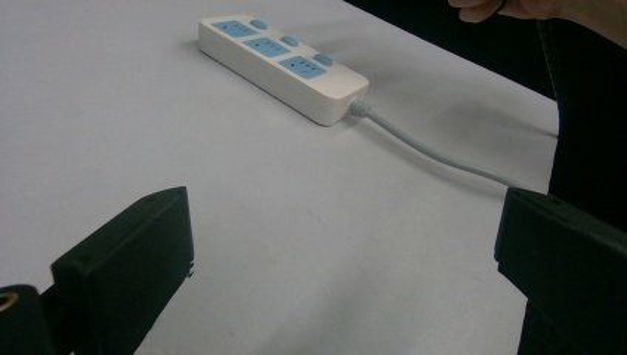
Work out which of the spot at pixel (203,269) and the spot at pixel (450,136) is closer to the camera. The spot at pixel (203,269).
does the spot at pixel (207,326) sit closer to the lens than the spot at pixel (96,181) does Yes.
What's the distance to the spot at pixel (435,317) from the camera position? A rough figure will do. 173 mm.
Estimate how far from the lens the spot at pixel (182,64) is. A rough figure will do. 291 mm.
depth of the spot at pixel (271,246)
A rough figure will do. 179 mm.
